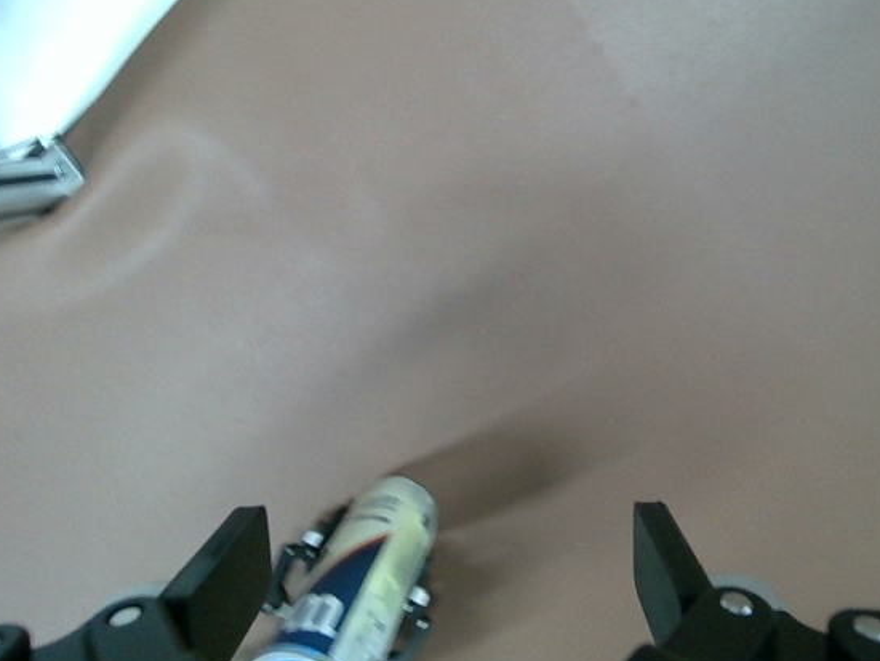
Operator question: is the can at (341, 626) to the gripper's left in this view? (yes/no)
yes

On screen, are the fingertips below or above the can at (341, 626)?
above

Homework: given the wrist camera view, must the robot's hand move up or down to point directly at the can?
down

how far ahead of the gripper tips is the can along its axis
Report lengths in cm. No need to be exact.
21 cm

